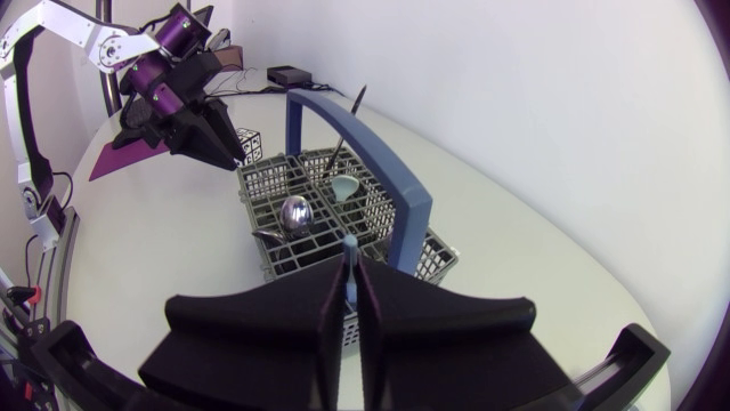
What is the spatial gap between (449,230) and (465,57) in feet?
1.342

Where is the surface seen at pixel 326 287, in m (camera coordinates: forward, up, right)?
(0.065, -0.025, -0.007)

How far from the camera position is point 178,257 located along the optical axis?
30.7 cm

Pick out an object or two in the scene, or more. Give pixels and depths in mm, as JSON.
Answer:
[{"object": "single basket", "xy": [264, 180], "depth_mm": 276}]

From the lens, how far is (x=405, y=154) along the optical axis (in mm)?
597

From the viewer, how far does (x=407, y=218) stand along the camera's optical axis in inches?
4.96

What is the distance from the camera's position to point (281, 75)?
38.36 inches

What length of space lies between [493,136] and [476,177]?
4.19 inches

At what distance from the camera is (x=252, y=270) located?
31.4cm

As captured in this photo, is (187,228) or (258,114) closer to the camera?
(187,228)

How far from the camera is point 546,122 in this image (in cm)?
41.3

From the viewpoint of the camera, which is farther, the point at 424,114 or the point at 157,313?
the point at 424,114

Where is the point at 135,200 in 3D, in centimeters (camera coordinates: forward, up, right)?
(38.3, -1.6, -44.1)

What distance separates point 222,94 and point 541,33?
3.512ft

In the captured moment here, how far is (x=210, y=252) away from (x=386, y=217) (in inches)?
10.12

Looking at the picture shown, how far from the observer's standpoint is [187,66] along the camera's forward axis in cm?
22.2

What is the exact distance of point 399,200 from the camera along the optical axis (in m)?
0.128

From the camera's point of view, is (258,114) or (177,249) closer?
(177,249)
